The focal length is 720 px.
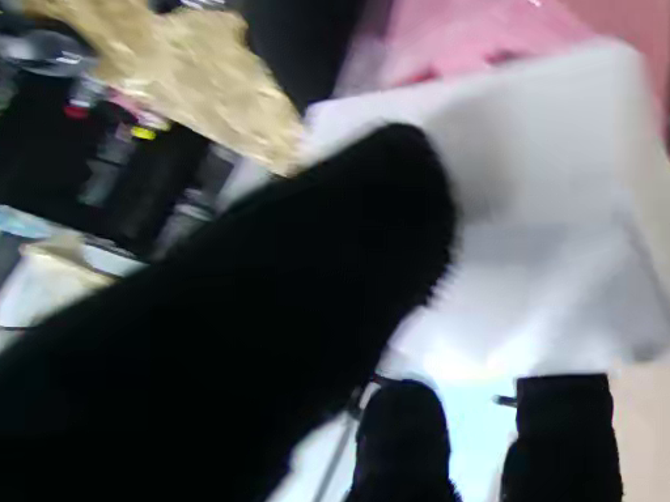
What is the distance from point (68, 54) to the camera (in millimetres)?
827

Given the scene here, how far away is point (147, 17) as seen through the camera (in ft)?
2.30

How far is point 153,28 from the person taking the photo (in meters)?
0.71

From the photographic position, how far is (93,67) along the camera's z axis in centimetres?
83.8

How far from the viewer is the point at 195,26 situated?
0.68 meters
